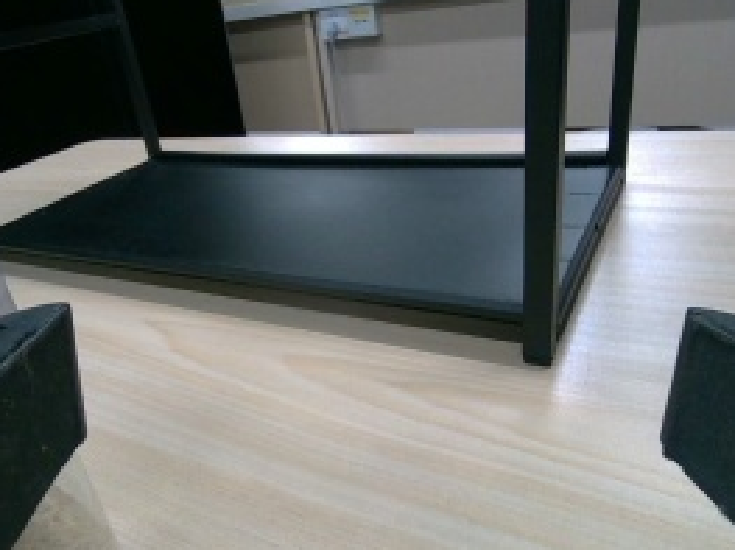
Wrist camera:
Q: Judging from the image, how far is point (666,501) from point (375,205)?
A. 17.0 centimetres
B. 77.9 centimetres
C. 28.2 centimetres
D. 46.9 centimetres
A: A.
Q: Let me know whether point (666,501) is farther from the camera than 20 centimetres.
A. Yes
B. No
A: B.
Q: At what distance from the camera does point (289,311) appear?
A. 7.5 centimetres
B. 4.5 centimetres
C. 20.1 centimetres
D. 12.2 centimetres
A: C.
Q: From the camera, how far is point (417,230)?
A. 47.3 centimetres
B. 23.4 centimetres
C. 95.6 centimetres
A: B.
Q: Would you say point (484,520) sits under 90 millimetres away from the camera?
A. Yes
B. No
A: B.
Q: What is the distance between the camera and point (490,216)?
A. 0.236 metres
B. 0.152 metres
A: A.
